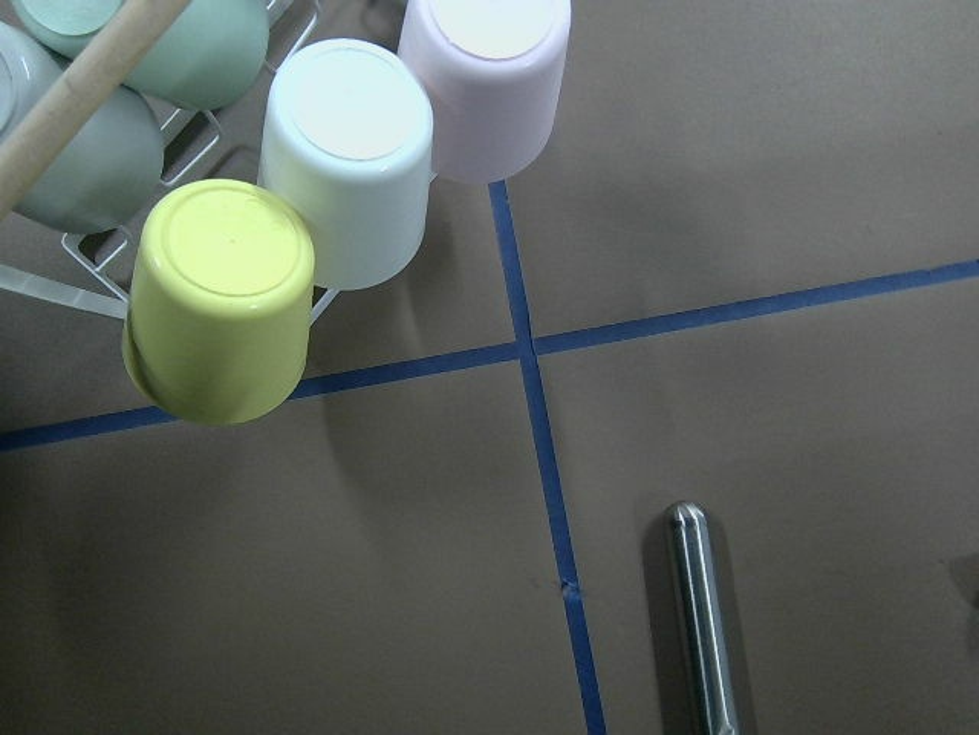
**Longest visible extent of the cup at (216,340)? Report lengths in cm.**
9.8 centimetres

